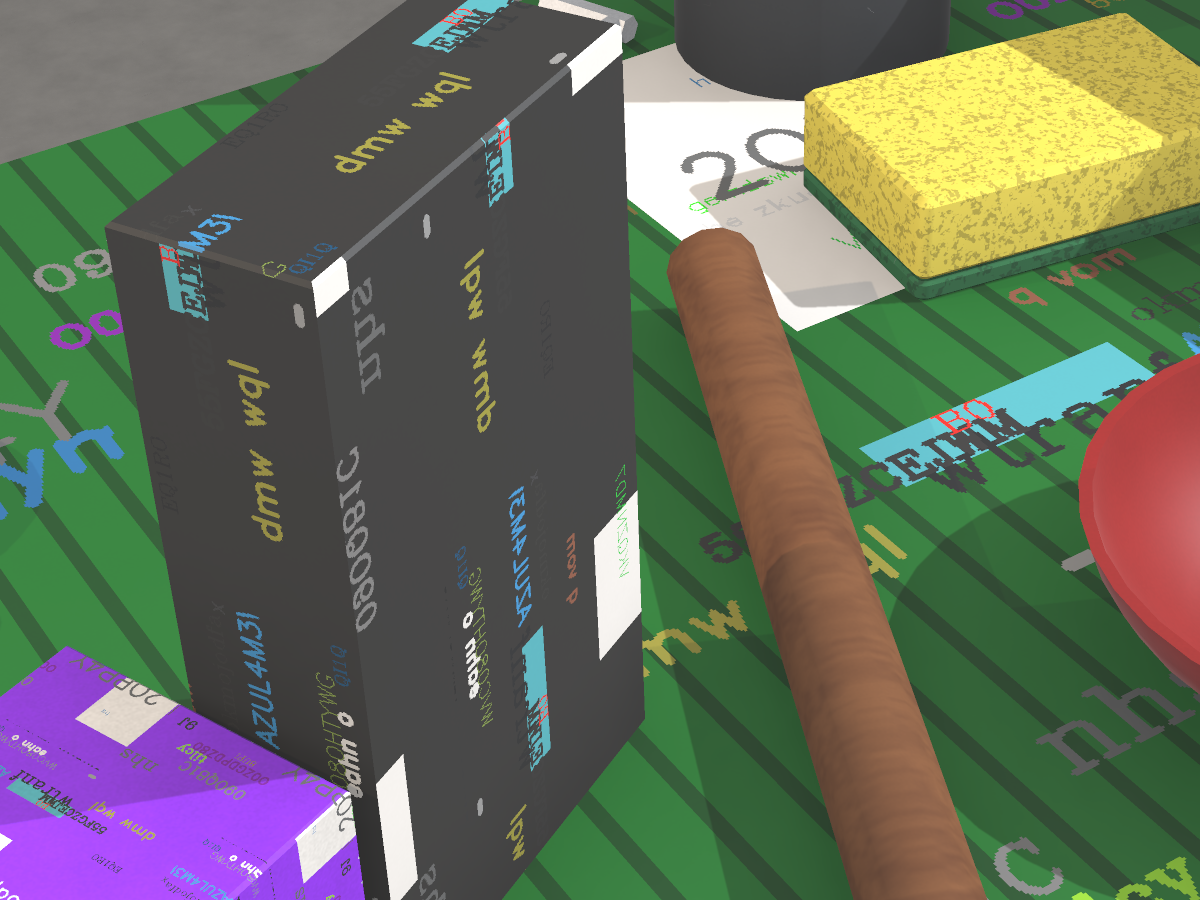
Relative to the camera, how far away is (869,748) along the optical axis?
0.492 m

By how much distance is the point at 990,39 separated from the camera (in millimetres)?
784

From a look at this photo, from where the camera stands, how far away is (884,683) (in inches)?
20.00

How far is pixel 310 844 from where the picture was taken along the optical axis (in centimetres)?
42.1

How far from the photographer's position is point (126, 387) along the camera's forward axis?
0.646 m

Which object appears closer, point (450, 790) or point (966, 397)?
point (450, 790)

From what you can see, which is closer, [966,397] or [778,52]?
[966,397]

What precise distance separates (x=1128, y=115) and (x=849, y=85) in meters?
0.078

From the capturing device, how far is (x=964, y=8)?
80.1 centimetres

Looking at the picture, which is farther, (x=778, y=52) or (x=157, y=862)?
(x=778, y=52)

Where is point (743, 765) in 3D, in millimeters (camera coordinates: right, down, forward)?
(31, 68, 525)

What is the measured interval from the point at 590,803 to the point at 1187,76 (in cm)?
30.4

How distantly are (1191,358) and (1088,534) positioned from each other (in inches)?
2.85

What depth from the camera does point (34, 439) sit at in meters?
0.629

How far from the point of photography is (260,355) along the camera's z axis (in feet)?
1.266

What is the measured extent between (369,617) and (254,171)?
0.077 meters

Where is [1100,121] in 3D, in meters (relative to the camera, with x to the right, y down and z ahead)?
(0.138, -0.091, 0.677)
